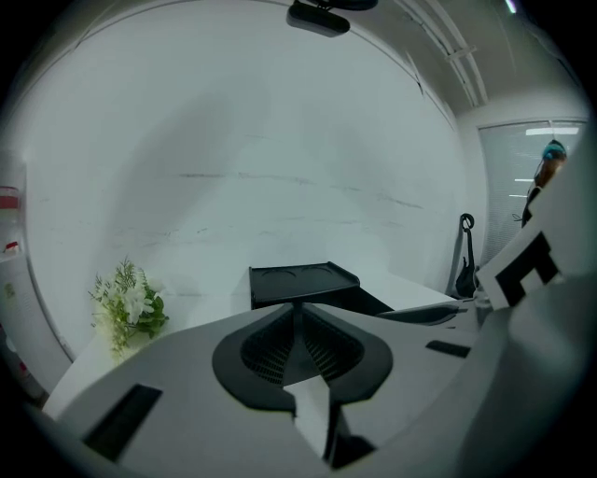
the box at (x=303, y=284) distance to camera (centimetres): 30.0
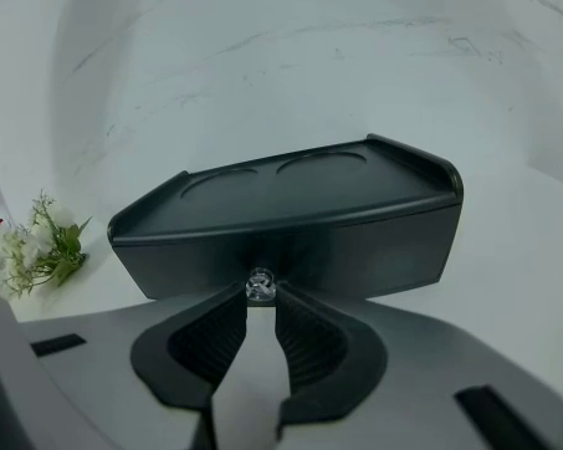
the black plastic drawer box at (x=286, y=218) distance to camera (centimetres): 10.1
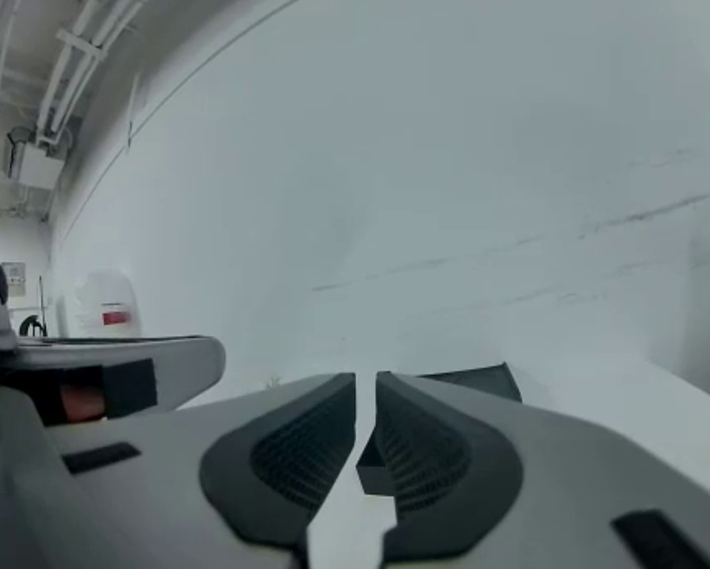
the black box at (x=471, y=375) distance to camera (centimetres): 46.0
